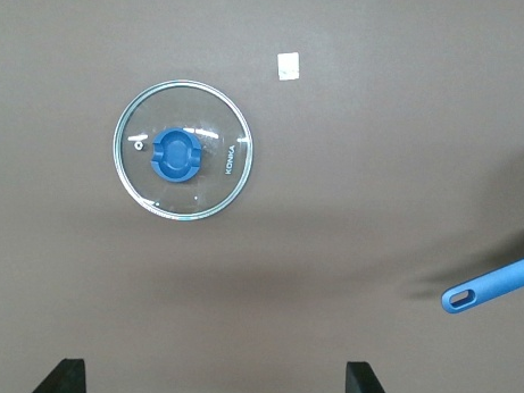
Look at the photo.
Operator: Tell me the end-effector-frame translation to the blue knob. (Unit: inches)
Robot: 2.7 inches to the left, 3.8 inches up and 13.7 inches forward.
